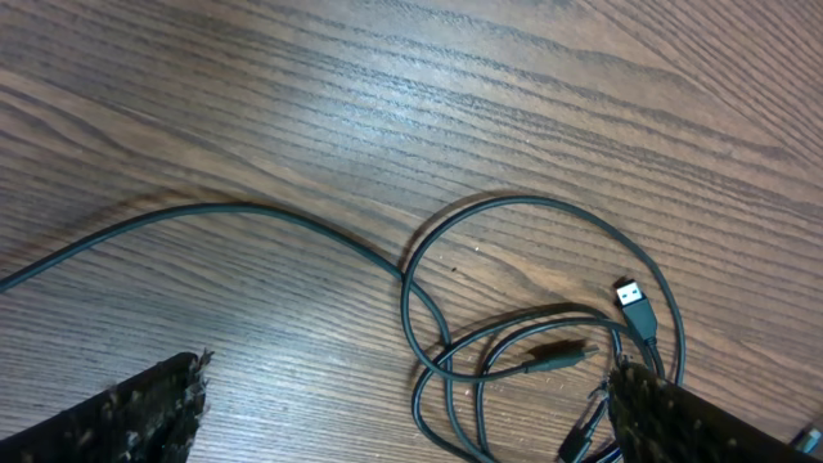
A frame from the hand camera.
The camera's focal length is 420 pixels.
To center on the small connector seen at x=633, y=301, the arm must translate right.
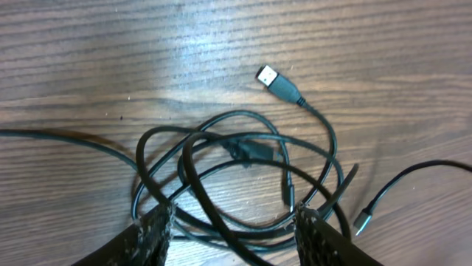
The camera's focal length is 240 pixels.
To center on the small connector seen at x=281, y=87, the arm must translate right.
